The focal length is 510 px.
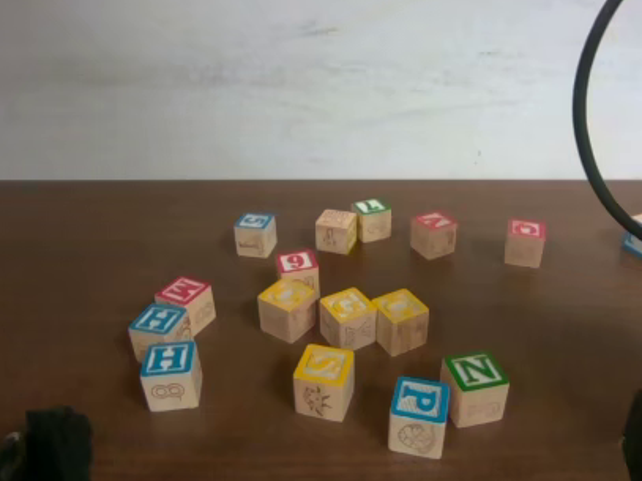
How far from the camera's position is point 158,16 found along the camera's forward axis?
0.56m

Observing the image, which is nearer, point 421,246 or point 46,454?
point 46,454

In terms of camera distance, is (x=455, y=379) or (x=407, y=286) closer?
(x=455, y=379)

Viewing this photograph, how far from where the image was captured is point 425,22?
535 millimetres

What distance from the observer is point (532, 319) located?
0.38m

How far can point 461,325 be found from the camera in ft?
1.24

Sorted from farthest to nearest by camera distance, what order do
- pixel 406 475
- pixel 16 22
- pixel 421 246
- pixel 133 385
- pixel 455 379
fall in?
pixel 16 22 → pixel 421 246 → pixel 133 385 → pixel 455 379 → pixel 406 475

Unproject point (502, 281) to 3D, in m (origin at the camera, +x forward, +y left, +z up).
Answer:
(0.427, -0.154, -0.035)

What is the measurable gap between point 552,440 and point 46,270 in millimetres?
431

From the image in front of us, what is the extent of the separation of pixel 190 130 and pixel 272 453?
1.414 ft

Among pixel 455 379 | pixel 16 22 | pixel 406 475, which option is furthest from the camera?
pixel 16 22

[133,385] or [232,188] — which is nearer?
[133,385]

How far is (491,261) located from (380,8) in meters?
0.28

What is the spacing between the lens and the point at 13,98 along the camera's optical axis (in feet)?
2.02

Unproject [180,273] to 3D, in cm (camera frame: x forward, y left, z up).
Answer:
(45.7, 12.3, -2.9)

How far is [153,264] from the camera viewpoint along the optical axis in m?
0.47

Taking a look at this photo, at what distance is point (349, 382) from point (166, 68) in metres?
0.43

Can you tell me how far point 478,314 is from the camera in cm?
39.0

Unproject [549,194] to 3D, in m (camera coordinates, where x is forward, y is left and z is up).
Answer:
(0.574, -0.261, 0.052)

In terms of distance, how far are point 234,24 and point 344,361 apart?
0.40 metres

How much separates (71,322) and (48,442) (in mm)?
358

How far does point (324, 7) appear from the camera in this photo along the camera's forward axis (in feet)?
1.76

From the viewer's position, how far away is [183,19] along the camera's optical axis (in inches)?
21.84
